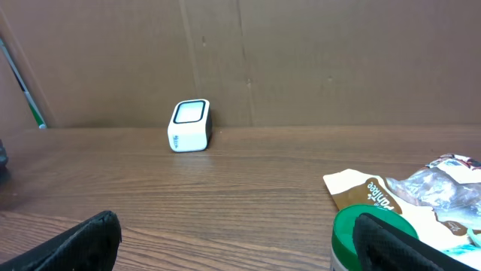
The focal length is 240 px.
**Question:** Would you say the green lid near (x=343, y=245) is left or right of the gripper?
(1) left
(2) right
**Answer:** (2) right

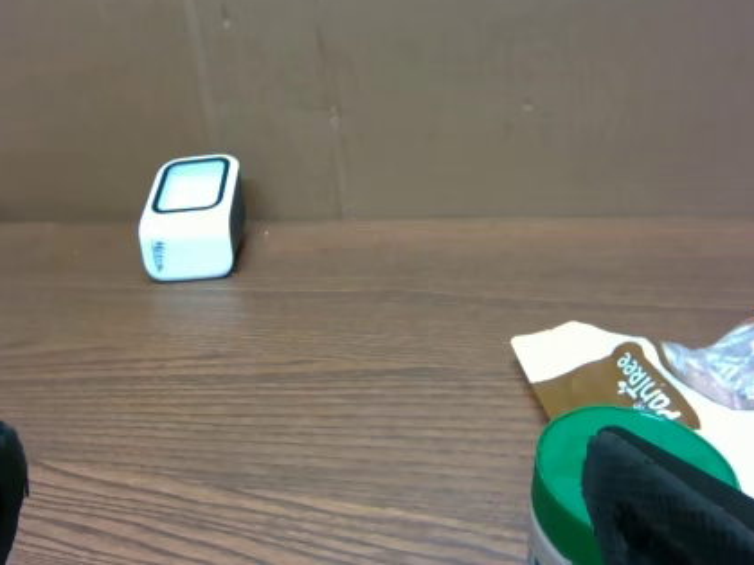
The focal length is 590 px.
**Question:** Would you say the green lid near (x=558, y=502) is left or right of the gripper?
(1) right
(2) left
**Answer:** (1) right

